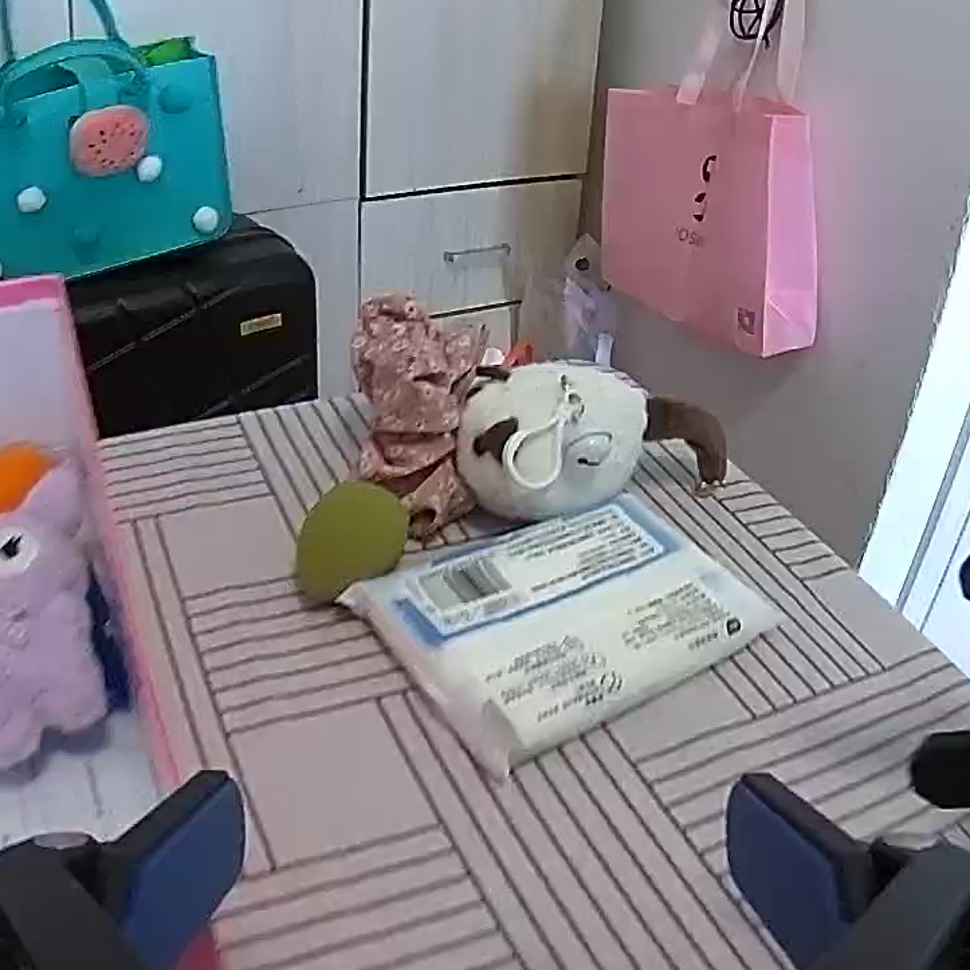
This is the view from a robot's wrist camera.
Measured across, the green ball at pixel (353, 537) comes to 50 mm.
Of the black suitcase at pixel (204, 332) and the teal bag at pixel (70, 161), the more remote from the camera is the black suitcase.
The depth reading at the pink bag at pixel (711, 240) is 1038 mm.
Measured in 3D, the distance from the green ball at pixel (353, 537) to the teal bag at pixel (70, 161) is 676 mm.
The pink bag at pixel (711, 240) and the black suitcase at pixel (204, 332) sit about 549 mm from each other.
